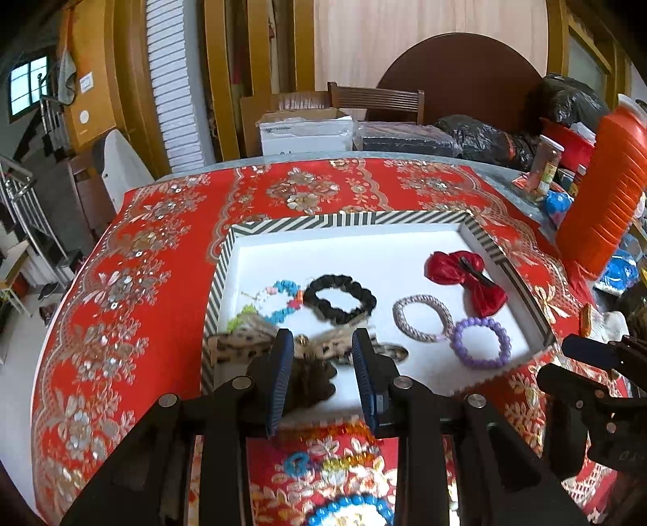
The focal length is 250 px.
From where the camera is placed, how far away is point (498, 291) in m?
0.226

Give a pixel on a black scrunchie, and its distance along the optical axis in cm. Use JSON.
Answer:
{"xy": [340, 300], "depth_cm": 25.2}

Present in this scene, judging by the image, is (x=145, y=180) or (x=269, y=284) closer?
(x=269, y=284)

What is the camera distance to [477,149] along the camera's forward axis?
2.192ft

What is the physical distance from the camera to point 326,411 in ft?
0.573

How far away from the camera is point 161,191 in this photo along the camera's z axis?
0.453 m

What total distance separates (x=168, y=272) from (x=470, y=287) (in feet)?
1.248

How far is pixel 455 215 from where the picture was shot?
315mm

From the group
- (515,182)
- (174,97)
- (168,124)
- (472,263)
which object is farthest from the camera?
(168,124)

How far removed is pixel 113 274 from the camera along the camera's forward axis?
28.4 centimetres

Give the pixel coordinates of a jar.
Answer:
(548, 166)

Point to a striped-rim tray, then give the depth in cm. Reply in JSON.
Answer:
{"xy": [344, 221], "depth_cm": 30.5}

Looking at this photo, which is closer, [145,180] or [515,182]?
[515,182]

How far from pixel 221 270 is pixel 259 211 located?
0.164m

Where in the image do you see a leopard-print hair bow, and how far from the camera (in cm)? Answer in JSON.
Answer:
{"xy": [327, 346], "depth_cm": 18.5}

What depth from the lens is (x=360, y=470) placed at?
141mm

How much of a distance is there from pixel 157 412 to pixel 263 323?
11.0 centimetres

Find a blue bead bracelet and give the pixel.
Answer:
(352,512)

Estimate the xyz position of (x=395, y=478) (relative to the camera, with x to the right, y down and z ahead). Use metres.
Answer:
(0.054, 0.156, 0.134)

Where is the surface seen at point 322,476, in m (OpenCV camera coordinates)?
(-0.001, 0.151, 0.139)

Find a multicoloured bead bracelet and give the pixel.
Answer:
(279, 302)

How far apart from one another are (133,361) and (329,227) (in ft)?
0.926

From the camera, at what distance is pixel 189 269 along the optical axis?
290 mm
